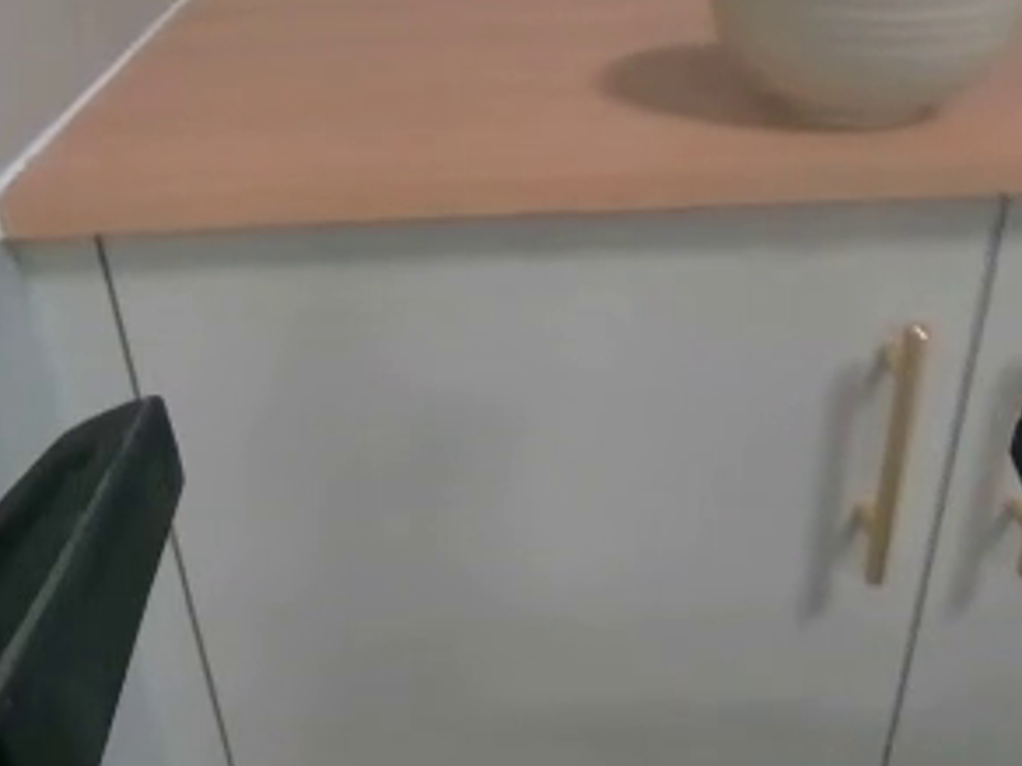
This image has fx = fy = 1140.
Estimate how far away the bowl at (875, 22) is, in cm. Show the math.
True size ~ 12.6 cm
Endpoints: (715, 22), (1020, 22)
Size in pixels = 1020 - 715 = 305 px
Depth = focal length * true size / size in pixels = 1140 * 12.6 / 305 = 47.1 cm
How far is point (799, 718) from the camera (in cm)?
68.0
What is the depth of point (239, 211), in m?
0.470
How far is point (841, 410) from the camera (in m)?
0.555
